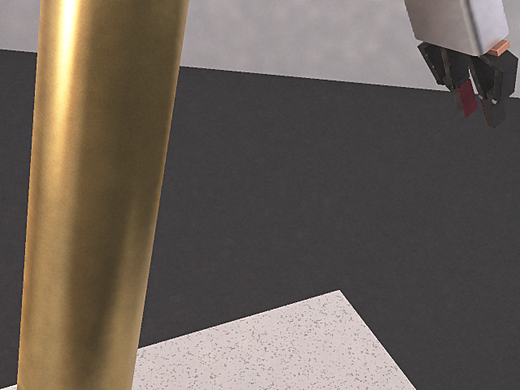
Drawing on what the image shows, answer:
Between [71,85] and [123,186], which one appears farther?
[123,186]

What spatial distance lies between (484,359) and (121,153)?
1.84 metres

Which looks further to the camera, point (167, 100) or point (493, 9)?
point (493, 9)

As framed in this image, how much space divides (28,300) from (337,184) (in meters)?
2.25

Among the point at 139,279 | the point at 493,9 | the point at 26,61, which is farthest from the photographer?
the point at 26,61

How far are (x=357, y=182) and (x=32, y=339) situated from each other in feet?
7.46

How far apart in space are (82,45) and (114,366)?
223 millimetres

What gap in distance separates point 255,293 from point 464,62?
1.62 m

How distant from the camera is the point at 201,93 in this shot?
3.21 metres

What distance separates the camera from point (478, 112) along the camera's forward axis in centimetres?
316.2

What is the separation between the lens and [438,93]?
3270 mm

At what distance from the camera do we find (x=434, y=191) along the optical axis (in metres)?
2.73

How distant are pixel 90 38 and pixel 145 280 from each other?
0.577 feet

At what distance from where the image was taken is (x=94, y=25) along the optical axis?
429 millimetres

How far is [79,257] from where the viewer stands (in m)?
0.50

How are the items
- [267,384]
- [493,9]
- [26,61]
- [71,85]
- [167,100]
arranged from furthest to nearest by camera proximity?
[26,61] → [267,384] → [493,9] → [167,100] → [71,85]

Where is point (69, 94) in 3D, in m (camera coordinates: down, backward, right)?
(-0.054, -0.449, -0.102)

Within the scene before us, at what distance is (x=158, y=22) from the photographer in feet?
1.44

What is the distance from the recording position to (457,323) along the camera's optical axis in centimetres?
223.9

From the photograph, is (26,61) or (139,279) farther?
(26,61)

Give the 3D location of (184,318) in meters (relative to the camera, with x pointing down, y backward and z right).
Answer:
(0.326, -2.223, -0.199)

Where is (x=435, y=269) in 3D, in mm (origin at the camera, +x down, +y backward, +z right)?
(214, -2417, 506)

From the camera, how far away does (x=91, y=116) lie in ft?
1.49
